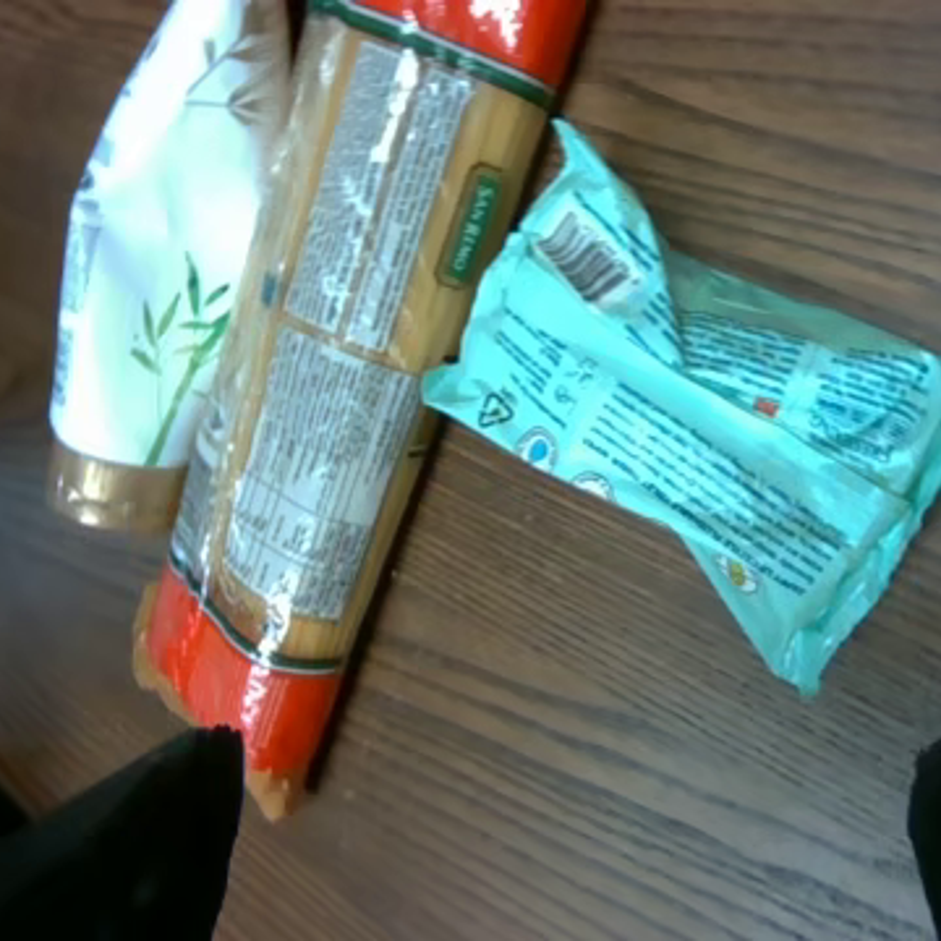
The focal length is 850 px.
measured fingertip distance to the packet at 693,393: 10.7 centimetres
